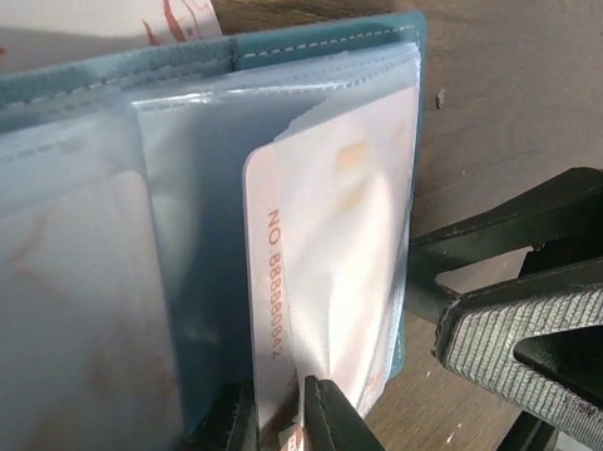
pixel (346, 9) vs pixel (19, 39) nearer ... pixel (19, 39)
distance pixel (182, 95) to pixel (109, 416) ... 5 centimeters
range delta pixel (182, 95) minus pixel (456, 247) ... -7 centimeters
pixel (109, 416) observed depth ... 7 centimeters
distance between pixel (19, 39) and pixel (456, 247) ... 11 centimeters
